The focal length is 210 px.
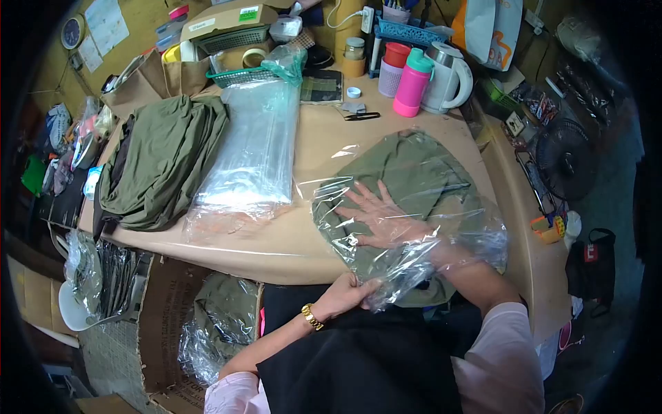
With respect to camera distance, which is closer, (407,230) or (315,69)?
(407,230)

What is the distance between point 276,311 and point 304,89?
605mm

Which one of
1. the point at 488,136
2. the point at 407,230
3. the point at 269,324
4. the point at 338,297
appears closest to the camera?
the point at 338,297

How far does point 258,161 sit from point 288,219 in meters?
0.15

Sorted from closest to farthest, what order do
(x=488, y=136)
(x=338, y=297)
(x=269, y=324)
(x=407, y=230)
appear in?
(x=338, y=297), (x=407, y=230), (x=269, y=324), (x=488, y=136)

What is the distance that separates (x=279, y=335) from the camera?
300 mm

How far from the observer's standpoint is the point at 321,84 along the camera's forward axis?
58.1cm

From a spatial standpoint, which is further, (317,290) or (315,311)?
(317,290)

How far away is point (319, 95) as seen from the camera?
0.56 meters

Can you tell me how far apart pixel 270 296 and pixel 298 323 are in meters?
0.16

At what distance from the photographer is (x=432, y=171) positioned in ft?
1.44

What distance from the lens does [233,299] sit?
77.6 centimetres

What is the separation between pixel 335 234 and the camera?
0.38 m

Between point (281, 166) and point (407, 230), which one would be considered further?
point (281, 166)

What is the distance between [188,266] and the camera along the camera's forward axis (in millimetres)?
692

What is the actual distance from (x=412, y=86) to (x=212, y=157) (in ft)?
1.73

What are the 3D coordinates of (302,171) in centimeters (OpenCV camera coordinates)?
(-5.5, -8.5, 45.6)

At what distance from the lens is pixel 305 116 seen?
53.3cm

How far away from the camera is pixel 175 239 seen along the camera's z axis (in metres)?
0.35

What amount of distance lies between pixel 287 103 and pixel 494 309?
65.0cm

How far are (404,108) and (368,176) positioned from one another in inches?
10.38

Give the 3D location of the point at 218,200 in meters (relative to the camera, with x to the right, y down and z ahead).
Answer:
(-0.240, -0.022, 0.422)

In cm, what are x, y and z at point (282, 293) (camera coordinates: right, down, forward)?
(-10.0, 18.3, 43.6)
